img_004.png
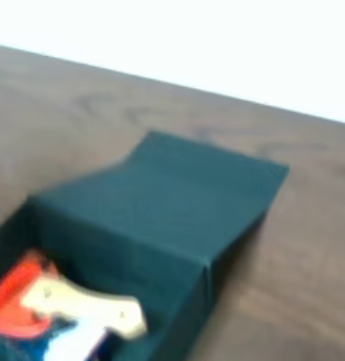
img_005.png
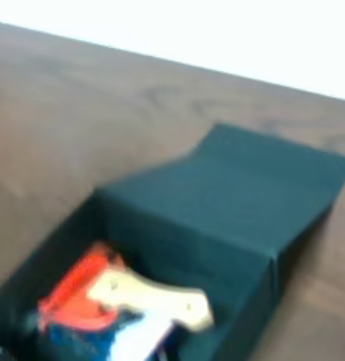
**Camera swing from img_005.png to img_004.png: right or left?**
Right

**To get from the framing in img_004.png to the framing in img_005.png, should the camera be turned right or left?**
Left

